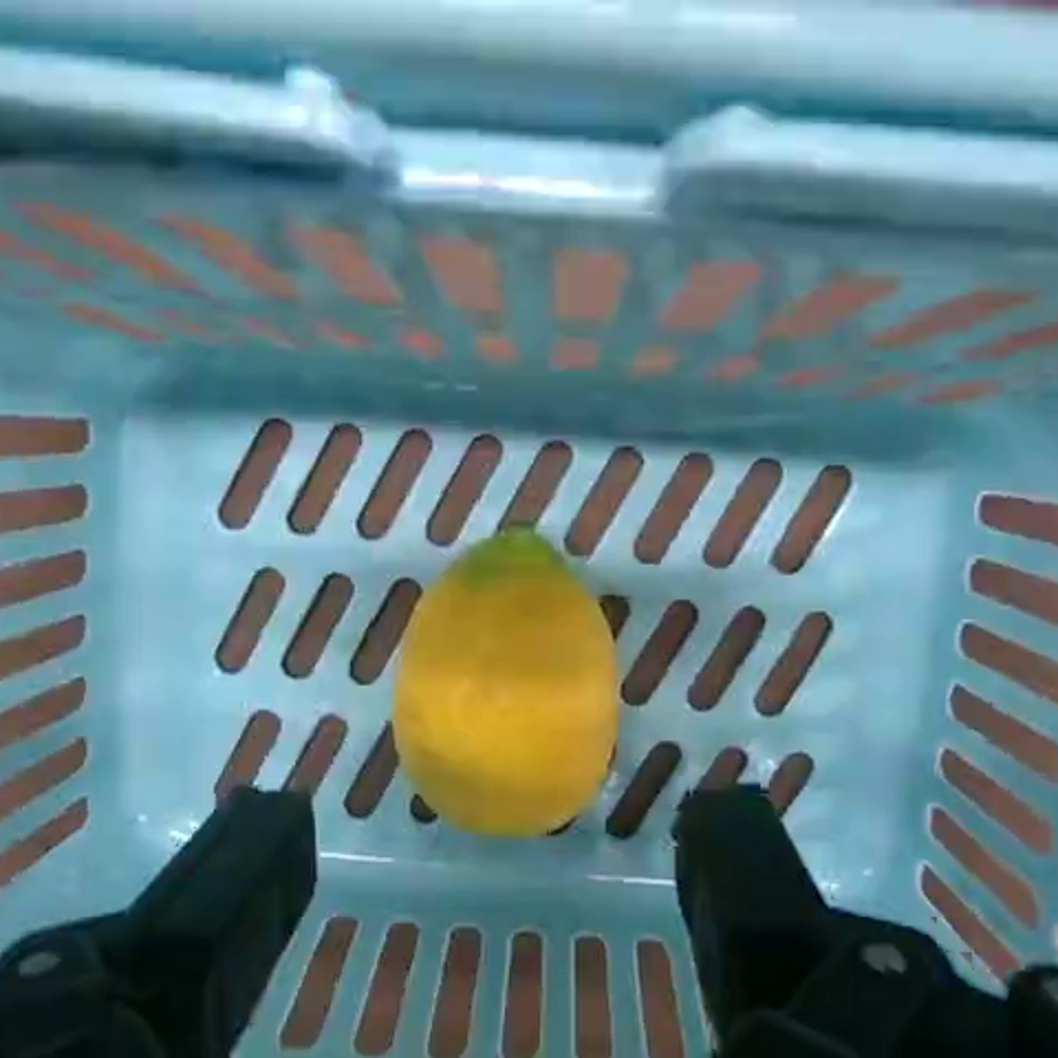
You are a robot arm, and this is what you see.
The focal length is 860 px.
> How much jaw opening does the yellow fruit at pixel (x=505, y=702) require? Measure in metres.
Approximately 0.062 m.
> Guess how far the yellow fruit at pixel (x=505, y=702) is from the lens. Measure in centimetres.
Estimated at 22.1 cm.
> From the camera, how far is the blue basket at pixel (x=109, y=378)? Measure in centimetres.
Close to 24.6 cm.
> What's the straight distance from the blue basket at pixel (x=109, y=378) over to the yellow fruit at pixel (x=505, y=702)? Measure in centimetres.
Around 14.9 cm, point to point.
